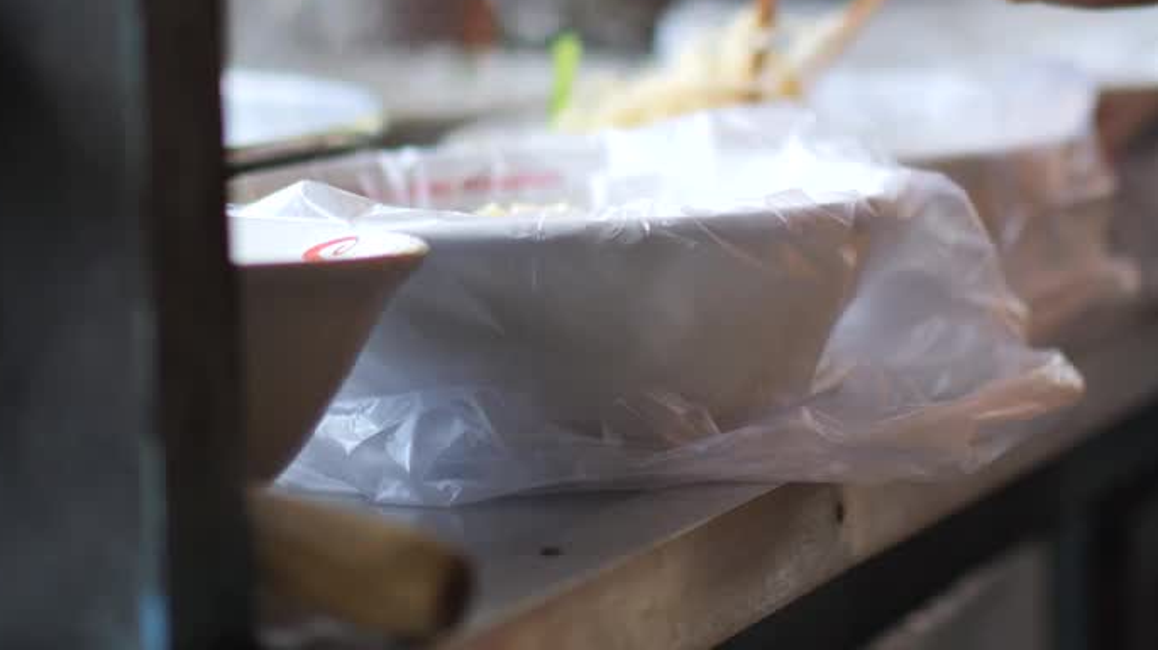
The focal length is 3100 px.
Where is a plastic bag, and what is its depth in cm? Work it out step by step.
Position in the image: (671, 315)
Edges: (241, 210), (1080, 380)
Apparent size = √((1080 − 241)² + (380 − 210)²) = 856 px
True size ≈ 22.1 cm
Distance from the camera = focal length × true size ÷ apparent size = 3100 × 22.1 ÷ 856 = 80.0 cm
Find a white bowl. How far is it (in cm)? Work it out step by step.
Position in the image: (600, 288)
Edges: (234, 192), (840, 315)
Apparent size = √((840 − 234)² + (315 − 192)²) = 618 px
True size ≈ 15.6 cm
Distance from the camera = focal length × true size ÷ apparent size = 3100 × 15.6 ÷ 618 = 78.3 cm
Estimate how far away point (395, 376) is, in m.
0.783
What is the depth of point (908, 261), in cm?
84.9
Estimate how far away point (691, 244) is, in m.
0.776
